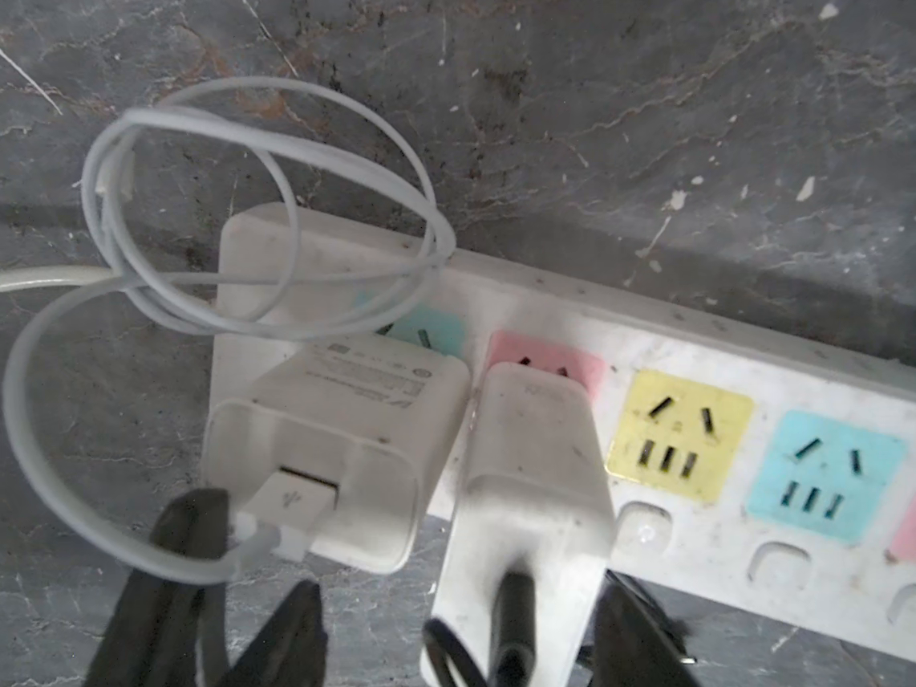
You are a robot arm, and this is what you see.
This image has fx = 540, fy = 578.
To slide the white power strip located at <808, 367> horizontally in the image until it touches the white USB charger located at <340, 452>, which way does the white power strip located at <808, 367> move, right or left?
left
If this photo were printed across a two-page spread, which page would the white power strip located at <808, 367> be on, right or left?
right
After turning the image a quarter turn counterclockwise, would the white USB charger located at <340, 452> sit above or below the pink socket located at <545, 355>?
below
